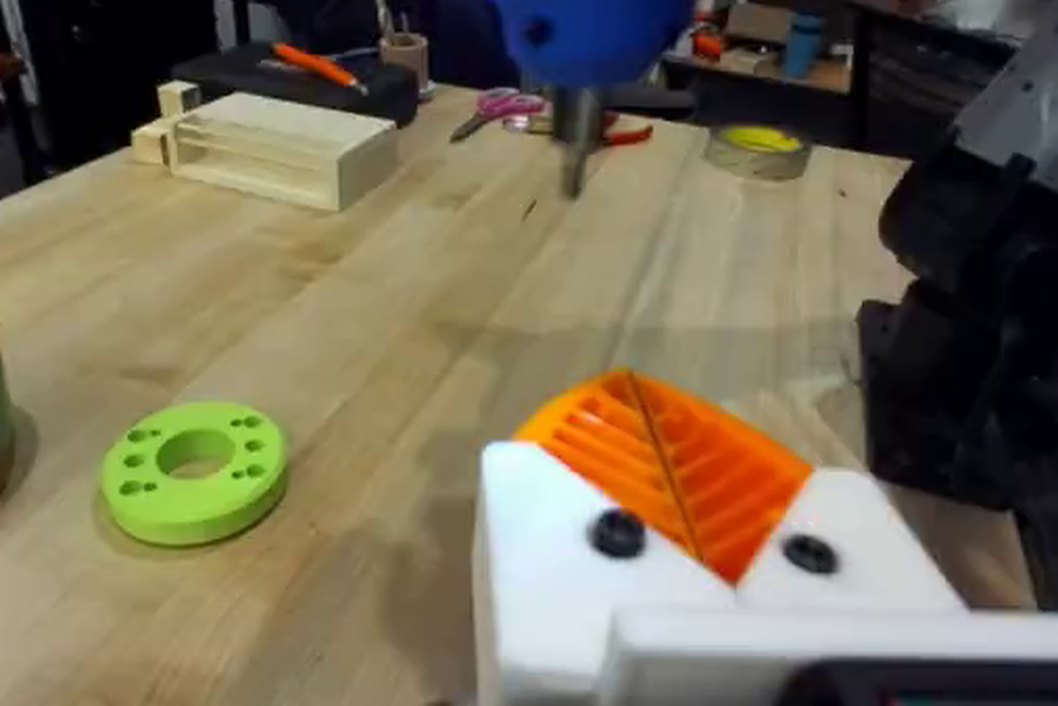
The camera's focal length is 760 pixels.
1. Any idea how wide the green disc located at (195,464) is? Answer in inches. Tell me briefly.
Measured across, the green disc located at (195,464) comes to 3.4 in.
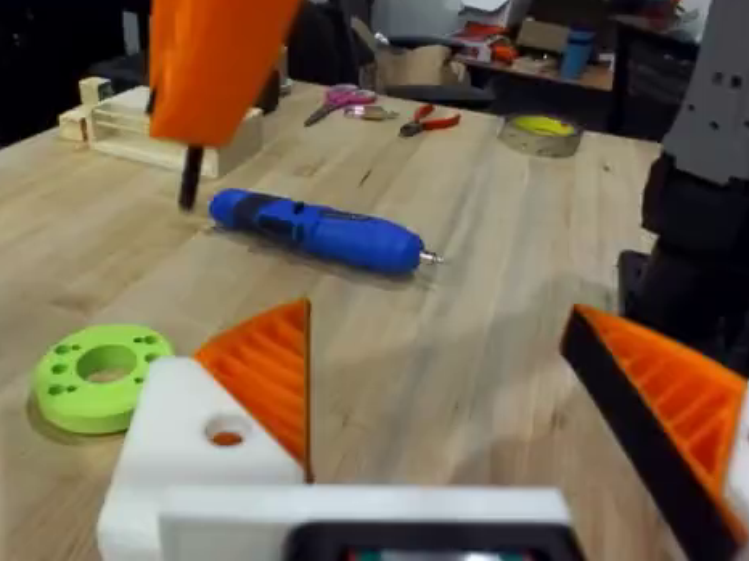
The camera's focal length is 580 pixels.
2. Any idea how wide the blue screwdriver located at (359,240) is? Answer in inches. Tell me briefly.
Measured across, the blue screwdriver located at (359,240) comes to 1.7 in.
